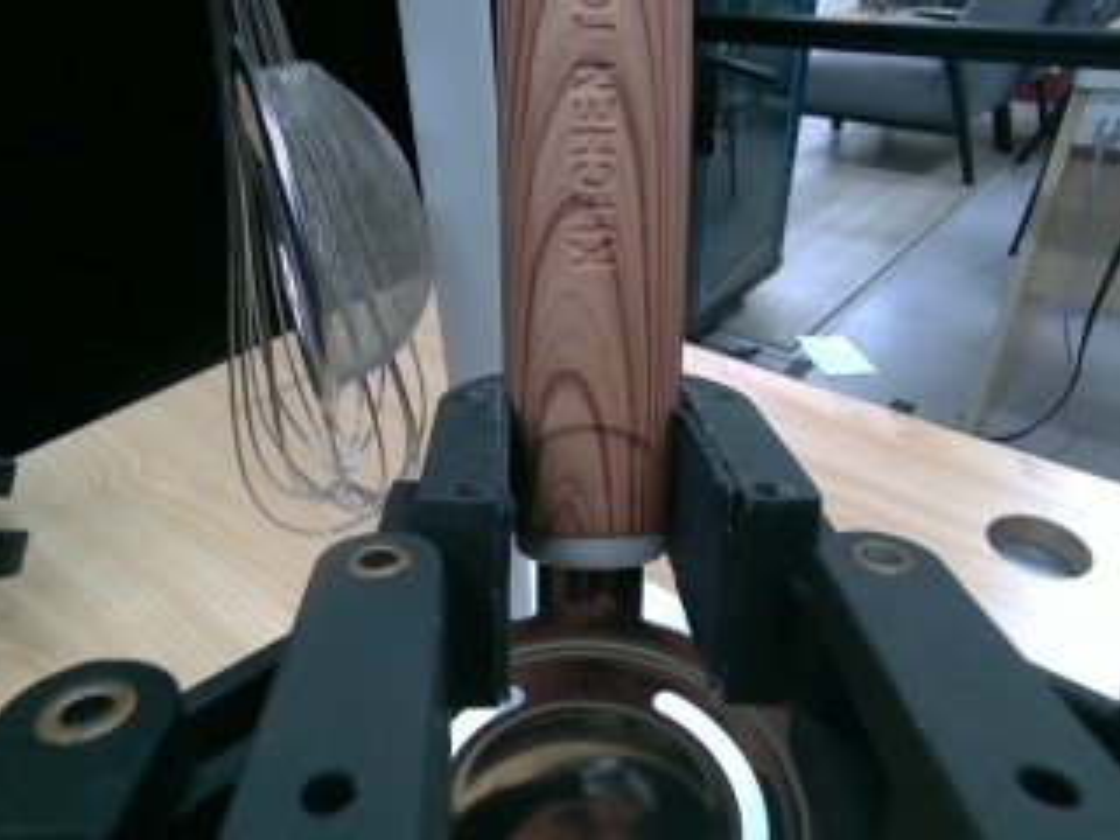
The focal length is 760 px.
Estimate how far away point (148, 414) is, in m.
0.549
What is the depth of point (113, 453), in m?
0.511
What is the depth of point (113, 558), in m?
0.425
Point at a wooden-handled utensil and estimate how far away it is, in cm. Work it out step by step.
Location: (596, 264)
Endpoints: (502, 283), (684, 283)
Apparent span = 684 - 502 = 182 px
Actual span: about 2.2 cm
Distance = focal length * actual span / apparent span = 760 * 2.2 / 182 = 9.2 cm
